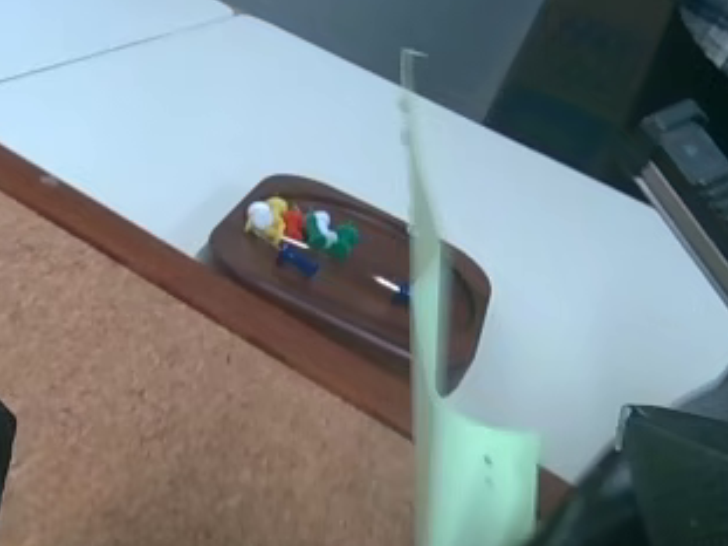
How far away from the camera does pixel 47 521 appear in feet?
0.528

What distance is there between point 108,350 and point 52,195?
0.224 feet

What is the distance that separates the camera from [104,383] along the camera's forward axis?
0.201 meters

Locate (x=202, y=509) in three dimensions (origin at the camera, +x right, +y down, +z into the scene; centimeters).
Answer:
(-3.2, 4.8, 18.0)

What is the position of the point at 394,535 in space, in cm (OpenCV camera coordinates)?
(0.7, 5.7, 19.8)

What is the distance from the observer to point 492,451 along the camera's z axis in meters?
0.129

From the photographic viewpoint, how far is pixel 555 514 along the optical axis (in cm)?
11.5

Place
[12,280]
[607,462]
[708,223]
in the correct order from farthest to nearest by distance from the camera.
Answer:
[12,280] → [708,223] → [607,462]

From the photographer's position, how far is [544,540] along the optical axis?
0.111 meters

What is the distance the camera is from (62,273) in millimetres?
232

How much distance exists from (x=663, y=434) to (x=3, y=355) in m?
0.147

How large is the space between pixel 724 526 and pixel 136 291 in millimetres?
180

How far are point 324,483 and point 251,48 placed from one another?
0.369 m

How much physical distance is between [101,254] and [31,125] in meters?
0.102

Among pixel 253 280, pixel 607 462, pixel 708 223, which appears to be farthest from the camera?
pixel 253 280

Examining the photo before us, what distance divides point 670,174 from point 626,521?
0.074 metres

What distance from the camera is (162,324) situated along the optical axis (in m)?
0.231

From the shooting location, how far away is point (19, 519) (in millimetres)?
159

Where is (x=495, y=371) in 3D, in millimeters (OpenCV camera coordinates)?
(42, 33, 306)

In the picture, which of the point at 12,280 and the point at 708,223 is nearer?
the point at 708,223

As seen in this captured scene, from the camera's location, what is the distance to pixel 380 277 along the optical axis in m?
0.305

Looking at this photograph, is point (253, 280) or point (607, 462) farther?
point (253, 280)
